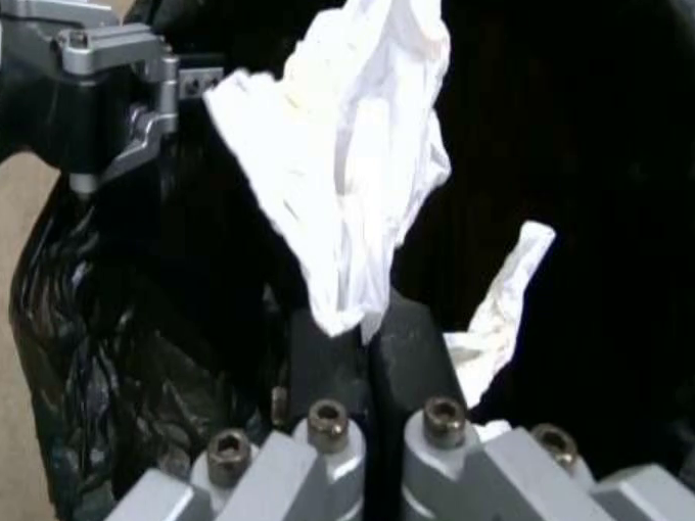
the crumpled white tissue at (x=350, y=162) z distance from camera: 124 millimetres
more distant of the point at (x=387, y=78) / the point at (x=437, y=435): The point at (x=387, y=78)
the point at (x=385, y=106) depth value: 128 millimetres
3D dist the crumpled white tissue at (x=350, y=162) to the point at (x=385, y=106): 15 millimetres
viewer distance to the point at (x=100, y=76): 165 millimetres
the point at (x=387, y=78) → the point at (x=100, y=76) length: 101 millimetres
the point at (x=51, y=92) depth (from camera): 159 millimetres
the point at (x=84, y=146) depth (from camera): 166 millimetres
